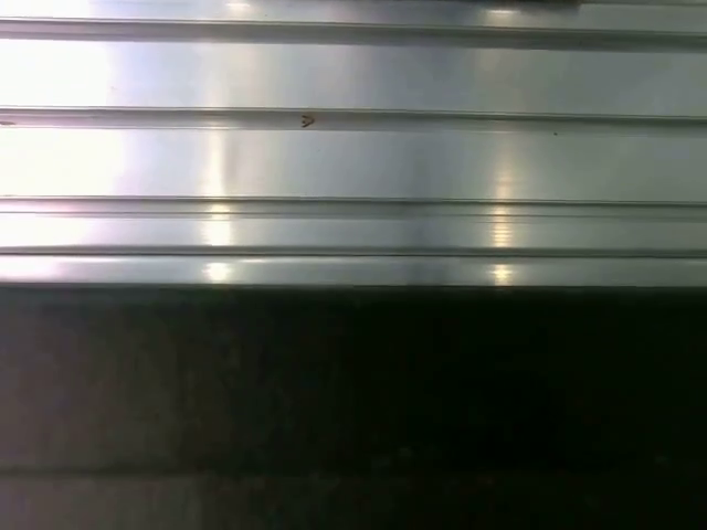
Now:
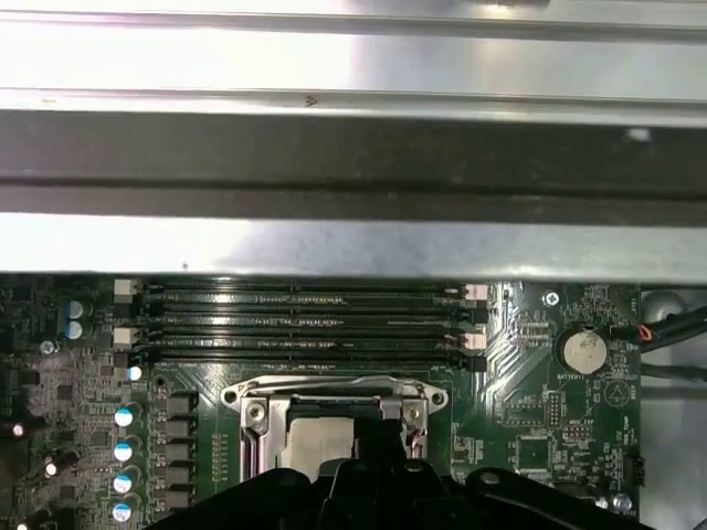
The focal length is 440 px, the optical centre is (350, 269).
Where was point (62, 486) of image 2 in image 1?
out of view
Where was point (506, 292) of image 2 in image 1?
hidden
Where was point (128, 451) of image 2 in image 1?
out of view
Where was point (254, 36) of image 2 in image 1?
[233, 47]
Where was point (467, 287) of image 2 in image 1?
hidden
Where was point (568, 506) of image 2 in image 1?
on the gripper
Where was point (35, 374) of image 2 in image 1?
out of view
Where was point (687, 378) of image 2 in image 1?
out of view
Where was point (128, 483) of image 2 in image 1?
out of view
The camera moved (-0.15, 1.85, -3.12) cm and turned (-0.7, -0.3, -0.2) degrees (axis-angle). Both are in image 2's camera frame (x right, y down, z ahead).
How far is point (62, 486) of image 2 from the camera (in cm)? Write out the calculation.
Same point in image 1: out of view, so can't triangulate
Estimated depth ≈ 19.4 cm
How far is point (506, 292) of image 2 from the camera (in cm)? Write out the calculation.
Same point in image 1: hidden, so can't triangulate
Estimated depth ≈ 20.1 cm
